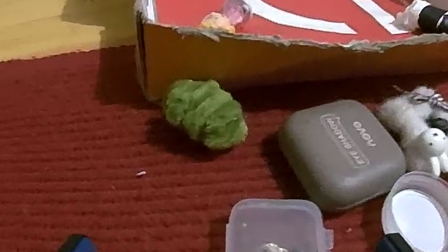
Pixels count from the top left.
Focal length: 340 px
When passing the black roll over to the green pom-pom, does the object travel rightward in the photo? no
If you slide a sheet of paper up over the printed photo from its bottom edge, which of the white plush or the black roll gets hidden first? the white plush
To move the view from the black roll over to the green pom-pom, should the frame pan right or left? left
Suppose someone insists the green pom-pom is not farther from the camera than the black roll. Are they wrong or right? right
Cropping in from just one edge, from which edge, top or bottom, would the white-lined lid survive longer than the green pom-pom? top
